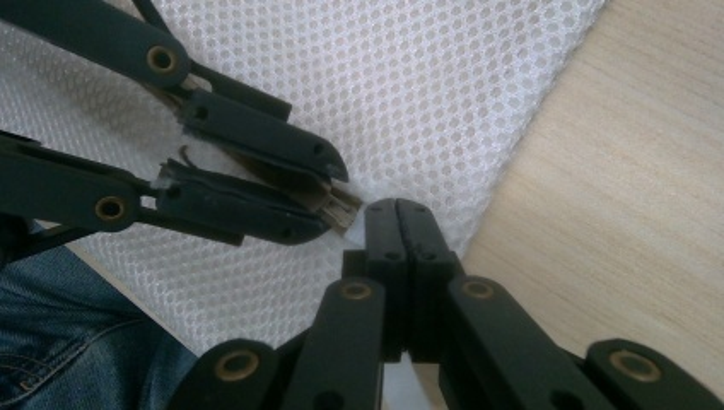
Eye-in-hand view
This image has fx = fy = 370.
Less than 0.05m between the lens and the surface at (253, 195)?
no
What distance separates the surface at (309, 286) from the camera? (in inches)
The camera is 4.4in from the surface at (309, 286).
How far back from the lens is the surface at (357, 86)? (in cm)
It's 11.4cm away.
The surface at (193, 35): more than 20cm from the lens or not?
no
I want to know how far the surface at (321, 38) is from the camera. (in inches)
Estimated at 4.6in.
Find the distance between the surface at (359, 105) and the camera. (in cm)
Maybe 11.4cm.
